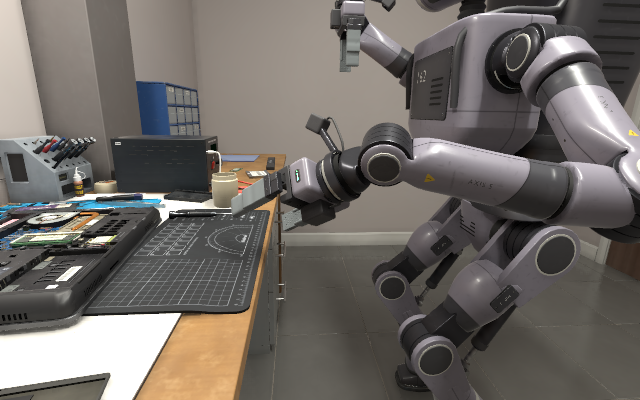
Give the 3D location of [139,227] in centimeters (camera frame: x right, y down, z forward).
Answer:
(-27.0, 4.1, 48.7)

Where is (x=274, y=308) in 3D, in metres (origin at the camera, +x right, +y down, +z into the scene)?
(-0.185, 0.442, 1.328)

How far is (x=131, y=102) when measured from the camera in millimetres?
961

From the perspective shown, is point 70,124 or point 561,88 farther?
point 70,124

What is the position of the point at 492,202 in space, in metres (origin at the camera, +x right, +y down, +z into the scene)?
(0.196, 0.003, 0.371)

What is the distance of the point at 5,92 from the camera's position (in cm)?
70.3

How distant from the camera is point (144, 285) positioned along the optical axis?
372 millimetres

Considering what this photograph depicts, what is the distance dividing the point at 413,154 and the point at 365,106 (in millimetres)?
1941

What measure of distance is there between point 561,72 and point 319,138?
1.817 meters

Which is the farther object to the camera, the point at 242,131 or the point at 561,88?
the point at 242,131

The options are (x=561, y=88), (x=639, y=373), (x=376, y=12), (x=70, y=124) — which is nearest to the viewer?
(x=561, y=88)

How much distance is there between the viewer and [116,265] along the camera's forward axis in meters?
0.399

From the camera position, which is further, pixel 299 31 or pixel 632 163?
pixel 299 31

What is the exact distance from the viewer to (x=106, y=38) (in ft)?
2.736

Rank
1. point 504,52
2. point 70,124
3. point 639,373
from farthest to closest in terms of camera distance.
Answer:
1. point 639,373
2. point 70,124
3. point 504,52

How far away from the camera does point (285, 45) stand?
6.810 ft

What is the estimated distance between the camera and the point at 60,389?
0.234m

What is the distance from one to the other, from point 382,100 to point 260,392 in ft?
6.001

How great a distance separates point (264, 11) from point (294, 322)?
5.975ft

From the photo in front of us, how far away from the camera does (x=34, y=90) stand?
30.76 inches

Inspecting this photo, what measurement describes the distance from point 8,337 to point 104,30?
81.5cm

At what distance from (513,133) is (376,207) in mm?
1742

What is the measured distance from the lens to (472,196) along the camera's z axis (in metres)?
0.371
